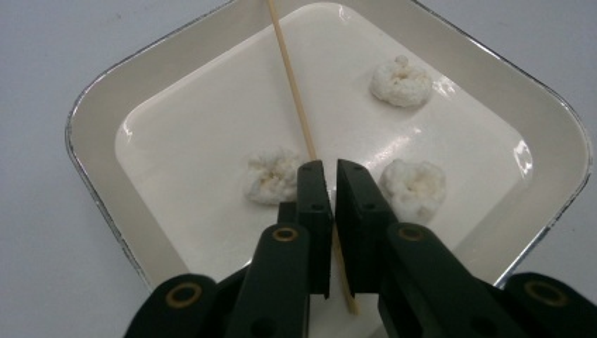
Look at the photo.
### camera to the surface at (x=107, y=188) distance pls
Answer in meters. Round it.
~0.11 m.

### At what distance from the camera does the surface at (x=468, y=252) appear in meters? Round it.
~0.11 m.

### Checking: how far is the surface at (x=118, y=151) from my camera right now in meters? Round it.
~0.13 m.

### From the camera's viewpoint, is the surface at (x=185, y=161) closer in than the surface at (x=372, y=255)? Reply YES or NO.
NO.

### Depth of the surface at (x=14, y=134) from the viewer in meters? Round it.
~0.13 m.

